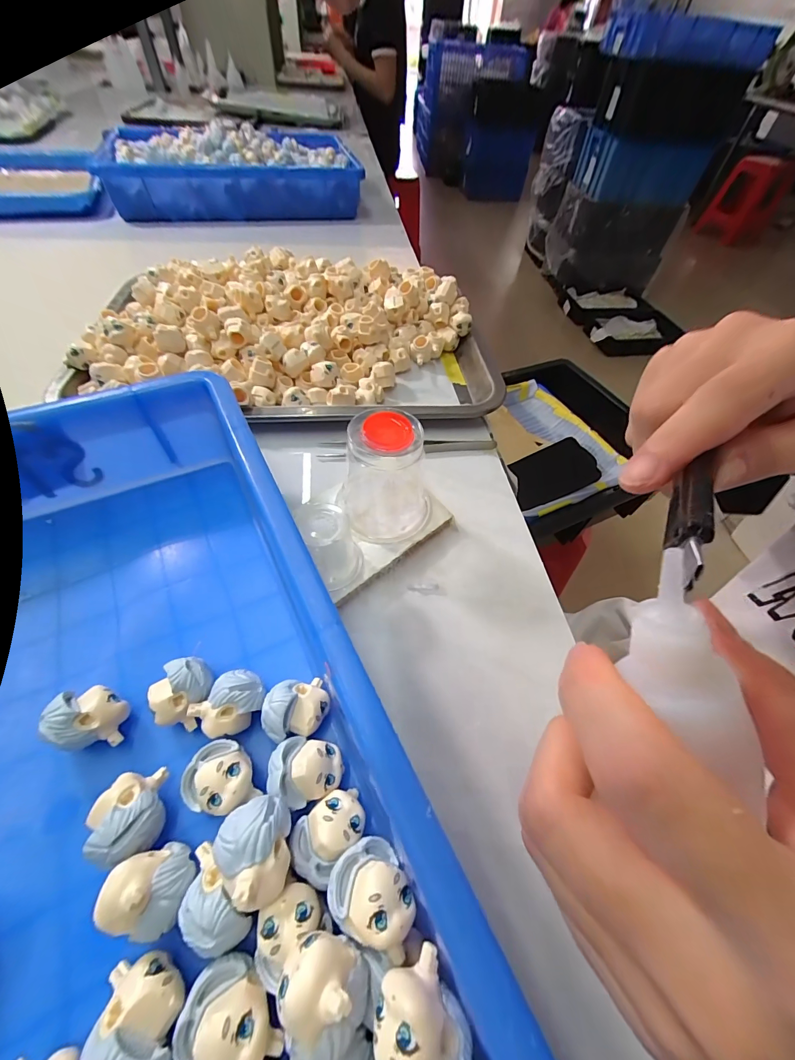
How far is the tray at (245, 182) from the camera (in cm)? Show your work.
Endpoints: (97, 174), (364, 174)
True span ≈ 40.4 cm
Span in the image = 364 - 97 = 267 px
Focal length ≈ 380 px
Distance = focal length × true span / span in the image = 380 × 40.4 / 267 = 57.5 cm
